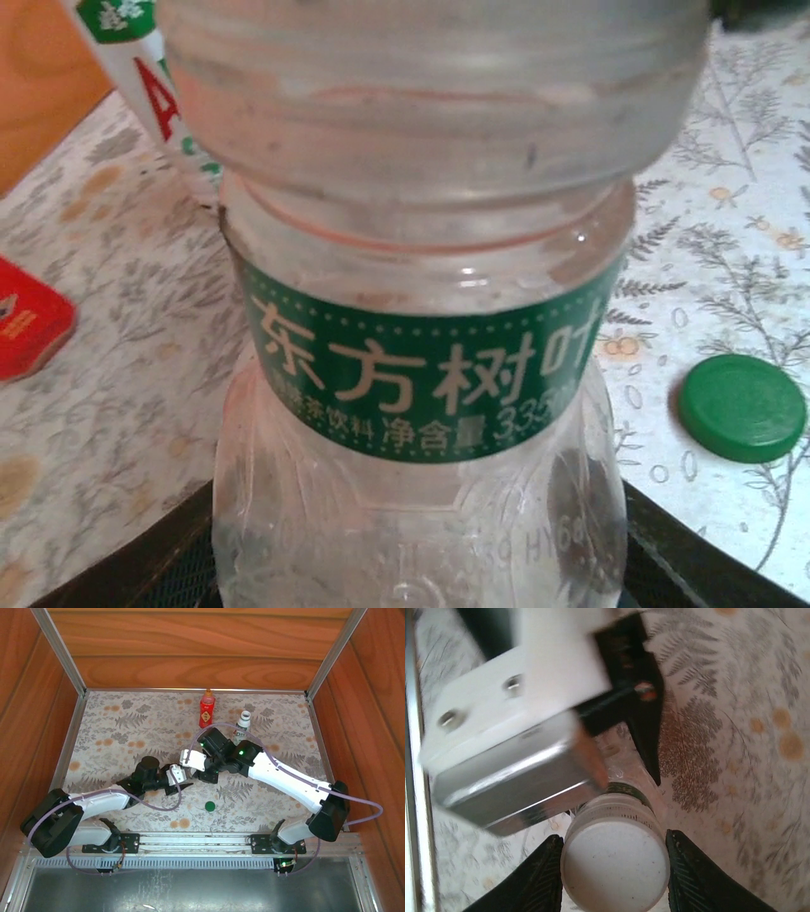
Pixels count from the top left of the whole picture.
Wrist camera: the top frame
Query: distance the surface at 0,264 and the green cap at pixel 741,404
A rough figure will do. Tell me briefly.
Result: Looks like 380 mm.
Query: Okay, how far behind the green cap at pixel 741,404 does the surface at 151,517 sit? A rough figure will do. Tell me briefly.
Result: 47 mm behind.
Query: For my depth test, please say which of the surface at 0,264 and the surface at 726,262 is the farther object. Answer in a sentence.
Result: It's the surface at 0,264.
